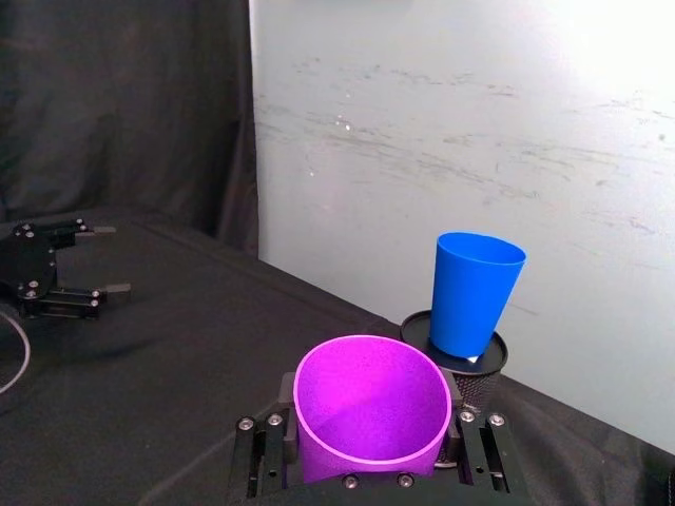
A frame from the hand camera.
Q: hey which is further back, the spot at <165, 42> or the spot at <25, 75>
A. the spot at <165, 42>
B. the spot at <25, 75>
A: A. the spot at <165, 42>
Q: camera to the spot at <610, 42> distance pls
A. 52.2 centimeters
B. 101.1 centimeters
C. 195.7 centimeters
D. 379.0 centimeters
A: A. 52.2 centimeters
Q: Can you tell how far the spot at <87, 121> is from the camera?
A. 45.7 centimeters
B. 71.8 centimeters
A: B. 71.8 centimeters
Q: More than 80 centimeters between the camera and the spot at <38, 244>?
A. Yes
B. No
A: B. No
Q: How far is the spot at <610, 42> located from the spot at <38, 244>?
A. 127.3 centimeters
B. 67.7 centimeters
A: B. 67.7 centimeters
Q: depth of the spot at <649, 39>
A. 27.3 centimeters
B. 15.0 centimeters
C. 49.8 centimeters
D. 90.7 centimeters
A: C. 49.8 centimeters
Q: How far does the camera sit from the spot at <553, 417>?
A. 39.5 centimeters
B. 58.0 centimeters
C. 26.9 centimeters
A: A. 39.5 centimeters
